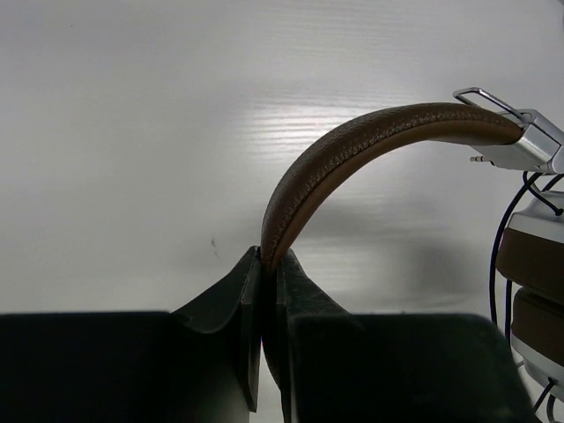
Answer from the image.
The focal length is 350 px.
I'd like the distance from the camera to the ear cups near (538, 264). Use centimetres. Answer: 15.1
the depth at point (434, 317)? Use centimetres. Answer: 3.4
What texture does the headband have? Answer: A grained, leather-like texture
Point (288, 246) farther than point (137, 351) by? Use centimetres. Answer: 8.8
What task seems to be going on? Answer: A gripper seems to be grasping or handling a pair of headphones by the headband.
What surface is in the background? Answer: The background is a plain, pale grey, slightly shiny surface.
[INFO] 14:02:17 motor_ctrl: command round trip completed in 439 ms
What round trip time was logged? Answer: The logged round trip time was 439 ms.
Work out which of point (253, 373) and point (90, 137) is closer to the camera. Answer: point (253, 373)
